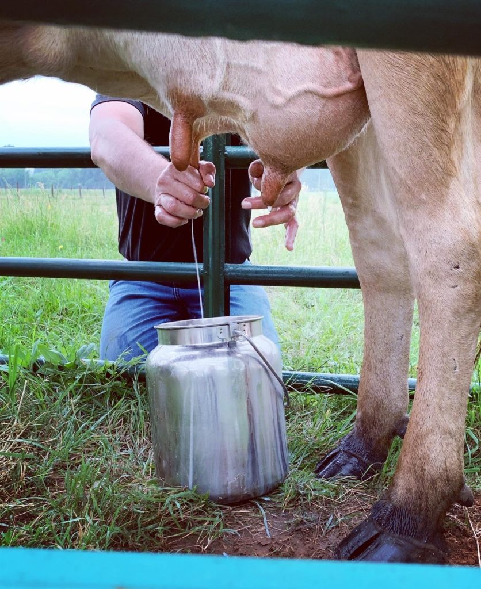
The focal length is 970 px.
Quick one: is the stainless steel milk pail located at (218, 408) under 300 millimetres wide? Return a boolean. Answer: True
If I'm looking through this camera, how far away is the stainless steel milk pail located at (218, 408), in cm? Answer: 180.8 centimetres
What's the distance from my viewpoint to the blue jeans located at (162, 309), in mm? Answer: 2460 millimetres
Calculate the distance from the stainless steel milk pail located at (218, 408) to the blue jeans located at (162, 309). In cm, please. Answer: 69.2 centimetres
